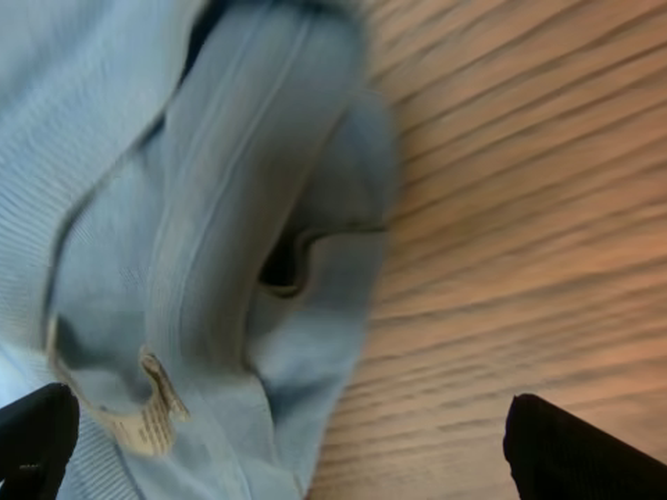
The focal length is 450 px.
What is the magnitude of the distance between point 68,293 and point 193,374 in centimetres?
5.3

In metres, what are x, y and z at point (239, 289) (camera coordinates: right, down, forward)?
(-0.028, 0.012, 0.134)

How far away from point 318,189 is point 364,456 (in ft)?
0.302

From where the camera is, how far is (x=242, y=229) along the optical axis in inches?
5.11

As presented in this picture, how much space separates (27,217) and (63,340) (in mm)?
45

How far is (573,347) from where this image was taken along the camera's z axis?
0.465 ft

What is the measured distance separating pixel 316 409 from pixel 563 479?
83 mm

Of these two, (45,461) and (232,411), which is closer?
(45,461)

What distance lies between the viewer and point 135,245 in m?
0.140

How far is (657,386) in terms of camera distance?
0.471ft

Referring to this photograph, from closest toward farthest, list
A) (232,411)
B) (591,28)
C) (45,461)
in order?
(45,461), (591,28), (232,411)

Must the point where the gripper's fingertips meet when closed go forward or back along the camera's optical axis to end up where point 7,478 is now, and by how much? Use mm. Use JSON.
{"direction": "back", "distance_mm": 23}

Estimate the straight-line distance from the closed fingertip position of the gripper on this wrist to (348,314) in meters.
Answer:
0.049

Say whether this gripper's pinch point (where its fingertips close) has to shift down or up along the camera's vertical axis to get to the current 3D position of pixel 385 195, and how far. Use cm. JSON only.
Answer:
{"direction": "up", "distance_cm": 5.0}

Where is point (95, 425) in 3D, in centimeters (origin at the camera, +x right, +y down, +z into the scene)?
(-8.5, 6.3, 15.3)

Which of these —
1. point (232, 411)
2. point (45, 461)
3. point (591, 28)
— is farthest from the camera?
point (232, 411)

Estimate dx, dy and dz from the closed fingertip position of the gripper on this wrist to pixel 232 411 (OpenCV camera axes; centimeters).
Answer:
(-2.3, 1.8, 4.9)

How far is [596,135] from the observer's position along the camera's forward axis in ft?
0.415

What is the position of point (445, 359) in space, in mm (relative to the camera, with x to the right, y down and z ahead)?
(35, 34, 145)

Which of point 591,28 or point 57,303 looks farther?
point 57,303

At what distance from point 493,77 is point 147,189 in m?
0.104

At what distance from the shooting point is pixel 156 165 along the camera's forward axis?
133 millimetres

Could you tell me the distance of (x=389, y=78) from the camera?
125 millimetres

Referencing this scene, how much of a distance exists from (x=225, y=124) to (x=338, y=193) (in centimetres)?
3.8

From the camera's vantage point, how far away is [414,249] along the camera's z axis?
13.6cm

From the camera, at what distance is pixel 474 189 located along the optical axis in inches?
5.17
